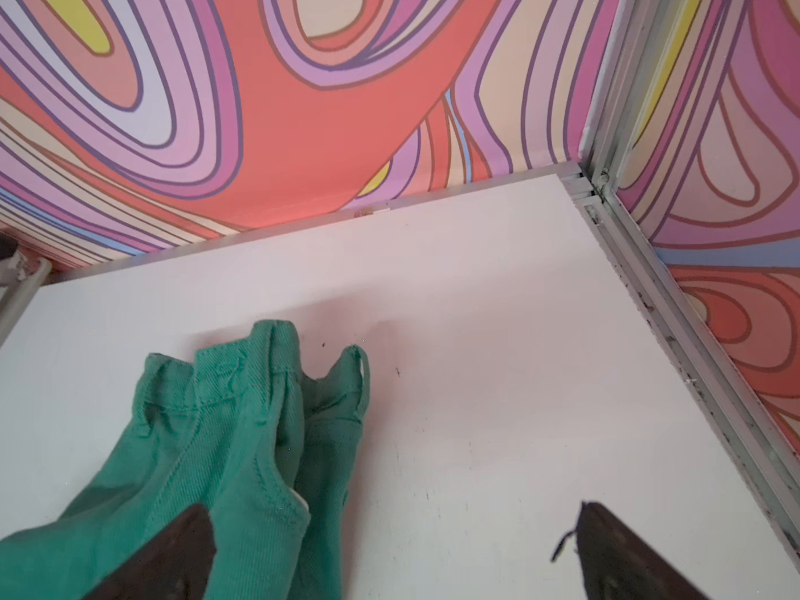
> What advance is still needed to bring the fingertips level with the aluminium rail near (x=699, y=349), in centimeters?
21.2 centimeters
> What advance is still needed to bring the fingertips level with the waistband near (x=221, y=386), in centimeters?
13.9 centimeters
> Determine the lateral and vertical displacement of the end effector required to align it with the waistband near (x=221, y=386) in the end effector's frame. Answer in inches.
left 4.6 inches / down 2.7 inches
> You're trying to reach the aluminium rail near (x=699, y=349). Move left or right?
right
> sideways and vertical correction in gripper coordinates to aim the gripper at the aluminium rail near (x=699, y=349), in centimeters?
right 25.1 centimeters / down 8.6 centimeters
